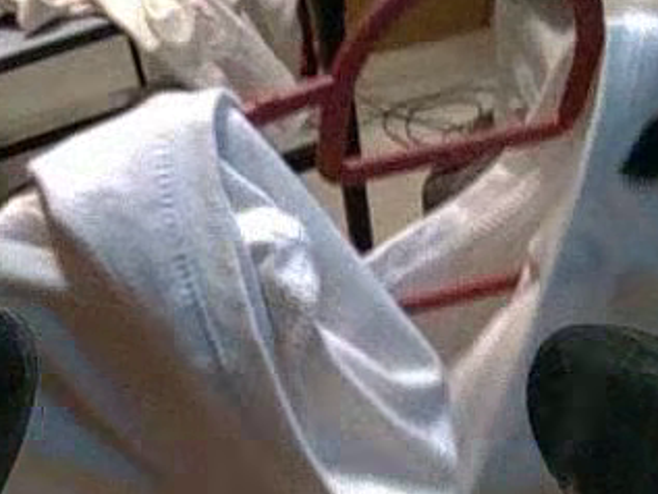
Input: Looking at this photo, what's the depth of the spot at pixel (x=115, y=281)? I need it in centimetres. Digits only.
Output: 18.7
Input: What's the camera depth reading for the spot at pixel (x=237, y=397)? I need it in centimetres. Digits only.
Output: 19.6
Input: In this picture, how far from the camera is the spot at pixel (x=158, y=480)? I need it in centimetres. Digits only.
Output: 21.8
Input: Find the real distance, not the image one, between the spot at pixel (x=465, y=204) and the spot at pixel (x=283, y=438). I need it in centimetres. Digits only.
Output: 12.3
Input: How far off is the spot at pixel (x=200, y=111) from the spot at pixel (x=237, y=397)? I need it in centimetres. Digits only.
Output: 6.9
Input: In this photo, does the spot at pixel (x=283, y=438) lie less than 40 cm from the point the shot was taken from? (Y/N)
Output: Y
